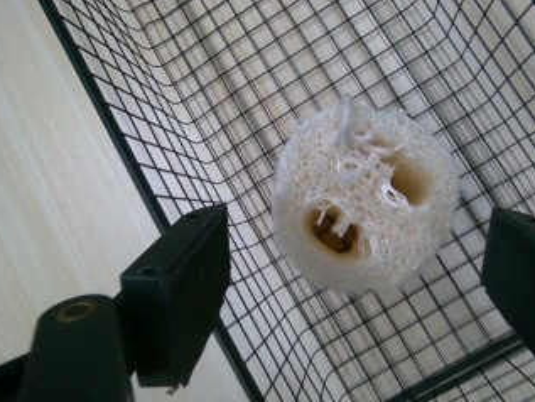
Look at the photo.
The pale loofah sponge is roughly 2.3 inches across.
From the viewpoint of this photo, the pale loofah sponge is 4.5 inches away.
